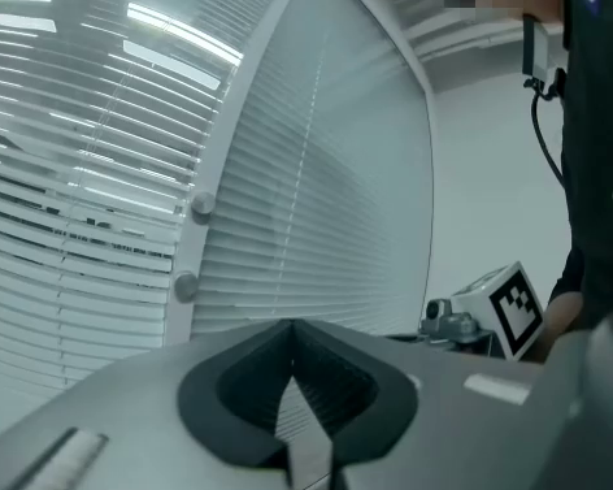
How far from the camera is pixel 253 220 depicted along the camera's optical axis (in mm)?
319

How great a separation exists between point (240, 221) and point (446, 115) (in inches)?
58.19

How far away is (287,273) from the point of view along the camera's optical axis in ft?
1.238

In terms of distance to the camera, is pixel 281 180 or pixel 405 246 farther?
pixel 405 246

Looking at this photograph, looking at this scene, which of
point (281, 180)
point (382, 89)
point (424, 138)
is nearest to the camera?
point (281, 180)

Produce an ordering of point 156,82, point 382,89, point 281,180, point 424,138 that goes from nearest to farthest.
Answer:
point 156,82, point 281,180, point 382,89, point 424,138

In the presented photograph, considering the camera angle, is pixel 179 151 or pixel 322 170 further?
pixel 322 170

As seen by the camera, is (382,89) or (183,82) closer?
(183,82)

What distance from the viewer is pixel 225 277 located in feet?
0.944

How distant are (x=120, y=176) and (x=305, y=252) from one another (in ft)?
1.109

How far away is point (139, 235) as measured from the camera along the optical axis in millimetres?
191

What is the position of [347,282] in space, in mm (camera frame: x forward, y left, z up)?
(505, -106, -99)

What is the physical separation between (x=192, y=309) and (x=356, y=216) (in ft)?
1.393

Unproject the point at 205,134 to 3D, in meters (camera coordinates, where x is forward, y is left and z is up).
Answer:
(0.231, 0.142, 0.156)

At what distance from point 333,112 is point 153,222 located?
460 mm

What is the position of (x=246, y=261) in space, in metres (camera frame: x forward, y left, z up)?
(0.313, 0.099, -0.029)

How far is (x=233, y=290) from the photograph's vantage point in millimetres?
299

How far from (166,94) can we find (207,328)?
34.7 cm

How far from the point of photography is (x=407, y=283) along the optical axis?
2.432 ft

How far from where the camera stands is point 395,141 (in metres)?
0.629

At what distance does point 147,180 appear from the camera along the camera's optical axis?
0.190m

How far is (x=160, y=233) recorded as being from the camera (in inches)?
8.19

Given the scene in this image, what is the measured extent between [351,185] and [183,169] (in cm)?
38.9
